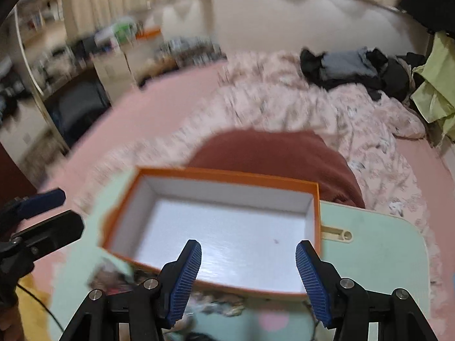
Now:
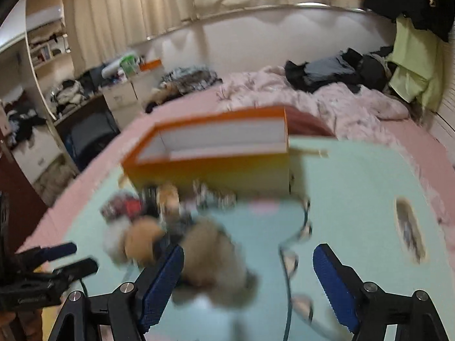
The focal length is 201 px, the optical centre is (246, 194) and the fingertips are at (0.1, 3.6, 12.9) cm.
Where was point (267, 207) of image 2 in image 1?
[276, 317]
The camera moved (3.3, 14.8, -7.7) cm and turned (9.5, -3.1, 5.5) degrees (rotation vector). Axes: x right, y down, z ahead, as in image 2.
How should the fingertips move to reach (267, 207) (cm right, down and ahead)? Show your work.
Same point in image 1: (276, 317)
Lens distortion: too large to triangulate
Depth ≈ 24.4 cm
Right of the camera = (x − centre x) × depth / focal length = (267 − 246) × 24.4 / 201 = 2.5 cm
Down from the camera = (y − centre y) × depth / focal length = (207 − 194) × 24.4 / 201 = 1.6 cm
From the fingertips = (right, down, depth) − fingertips = (2.5, 1.6, 24.4) − (0.1, 3.6, 12.9) = (2.4, -2.0, 11.5) cm
Between the fingers? no
